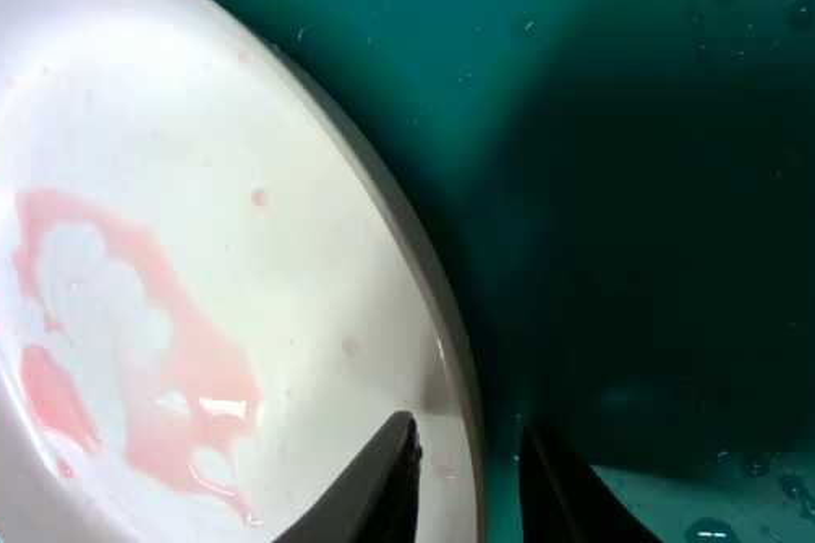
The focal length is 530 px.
1. How much do the fingers need to go left or right to get in line with the white plate at (206, 318)? Tell me briefly.
Looks like 59 mm to the left.
2. Compute the distance along the gripper's forward axis from the finger tips to the white plate at (206, 318). Tell me briefly.
29 mm.
3. Is the white plate at (206, 318) higher or lower than the gripper's aim point in the wrist camera, and by what distance? Tell me briefly.
The white plate at (206, 318) is 7 mm up.
